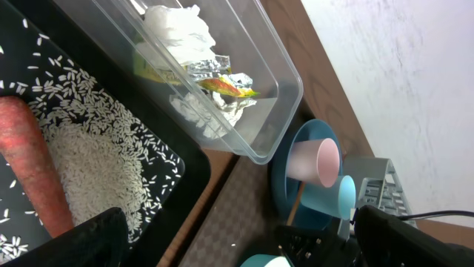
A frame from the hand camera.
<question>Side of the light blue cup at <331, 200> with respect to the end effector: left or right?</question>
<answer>Right.</answer>
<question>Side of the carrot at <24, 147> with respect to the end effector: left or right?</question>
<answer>Left.</answer>
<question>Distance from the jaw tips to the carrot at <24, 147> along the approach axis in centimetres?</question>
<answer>8.1 centimeters forward.</answer>
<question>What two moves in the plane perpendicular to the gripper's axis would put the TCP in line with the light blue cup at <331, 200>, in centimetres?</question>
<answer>15.4 centimeters right, then 20.2 centimeters down.</answer>
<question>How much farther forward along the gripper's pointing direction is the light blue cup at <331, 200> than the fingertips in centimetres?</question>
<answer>Roughly 23.8 centimeters.</answer>
